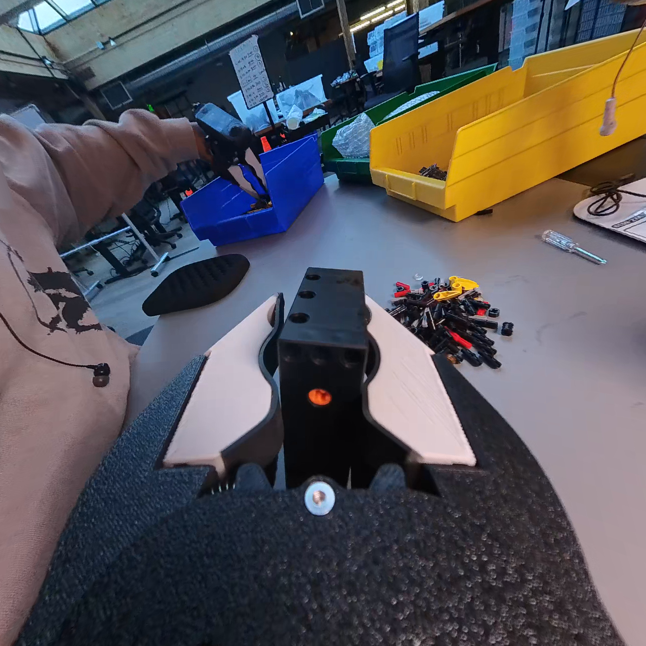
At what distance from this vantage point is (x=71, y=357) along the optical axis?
24.8 centimetres

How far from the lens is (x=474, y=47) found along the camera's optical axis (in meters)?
4.035

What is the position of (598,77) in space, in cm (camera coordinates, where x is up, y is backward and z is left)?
(24.4, -27.0, -27.5)

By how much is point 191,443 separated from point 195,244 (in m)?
3.685

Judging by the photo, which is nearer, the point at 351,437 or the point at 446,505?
the point at 446,505

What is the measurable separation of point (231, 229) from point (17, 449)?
1.469ft

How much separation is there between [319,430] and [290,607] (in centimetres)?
5.5

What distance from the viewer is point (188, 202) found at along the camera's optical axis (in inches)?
21.39

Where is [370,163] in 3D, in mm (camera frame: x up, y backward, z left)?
(265, -450, -79)

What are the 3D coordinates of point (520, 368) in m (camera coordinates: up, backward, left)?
(-0.030, -0.177, -0.129)

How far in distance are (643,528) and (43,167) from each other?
2.084 feet

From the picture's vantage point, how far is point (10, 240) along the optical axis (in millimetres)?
261

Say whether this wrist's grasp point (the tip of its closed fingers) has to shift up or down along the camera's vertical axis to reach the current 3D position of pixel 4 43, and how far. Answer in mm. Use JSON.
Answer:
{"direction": "up", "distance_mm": 4296}

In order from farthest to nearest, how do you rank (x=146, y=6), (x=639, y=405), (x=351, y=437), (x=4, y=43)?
(x=146, y=6) > (x=4, y=43) > (x=639, y=405) > (x=351, y=437)

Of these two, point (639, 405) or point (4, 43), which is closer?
point (639, 405)

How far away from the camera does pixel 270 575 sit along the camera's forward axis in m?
0.042

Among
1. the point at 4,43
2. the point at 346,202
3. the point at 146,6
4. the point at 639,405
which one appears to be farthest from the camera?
the point at 146,6

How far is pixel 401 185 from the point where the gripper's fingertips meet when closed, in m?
0.310

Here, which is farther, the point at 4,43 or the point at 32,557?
the point at 4,43

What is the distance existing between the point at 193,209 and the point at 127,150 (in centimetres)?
13.3

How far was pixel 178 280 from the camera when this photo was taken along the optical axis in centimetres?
46.8

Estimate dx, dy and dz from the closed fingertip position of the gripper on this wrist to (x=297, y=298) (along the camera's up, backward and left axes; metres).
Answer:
(-0.005, 0.051, 0.010)

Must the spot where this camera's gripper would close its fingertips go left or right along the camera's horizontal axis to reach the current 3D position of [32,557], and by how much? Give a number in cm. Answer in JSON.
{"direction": "left", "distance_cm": 16.8}

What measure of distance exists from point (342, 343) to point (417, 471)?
0.121 ft

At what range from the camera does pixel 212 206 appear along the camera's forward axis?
60.1 centimetres

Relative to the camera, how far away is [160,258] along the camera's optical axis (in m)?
3.240

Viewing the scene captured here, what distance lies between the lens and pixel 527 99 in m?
0.263
